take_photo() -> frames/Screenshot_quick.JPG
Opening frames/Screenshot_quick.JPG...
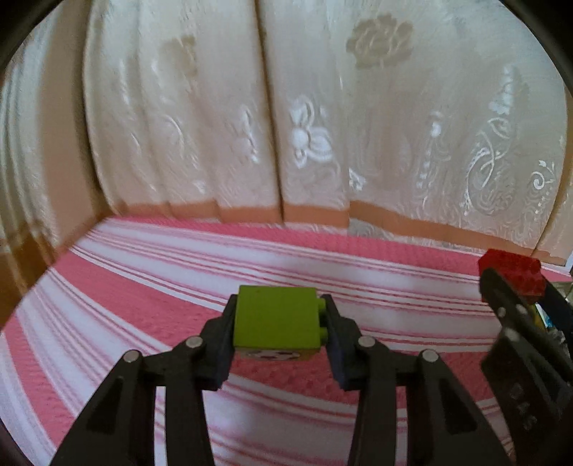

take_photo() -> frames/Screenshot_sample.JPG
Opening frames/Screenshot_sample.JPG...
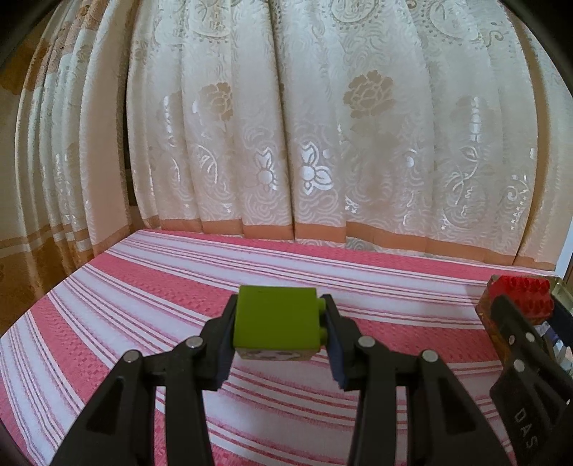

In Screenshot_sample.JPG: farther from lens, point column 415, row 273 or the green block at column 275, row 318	Point column 415, row 273.
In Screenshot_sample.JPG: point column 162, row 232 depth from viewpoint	45.0 centimeters.
